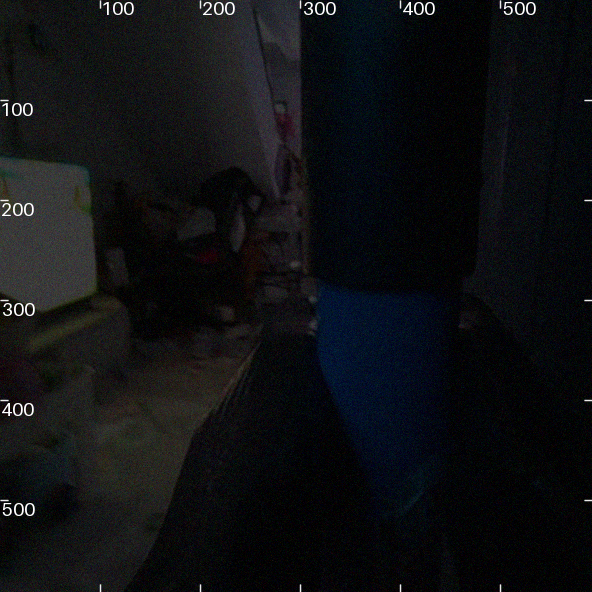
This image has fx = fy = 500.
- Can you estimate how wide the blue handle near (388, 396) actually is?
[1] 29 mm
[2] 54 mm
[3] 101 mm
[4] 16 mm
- 4
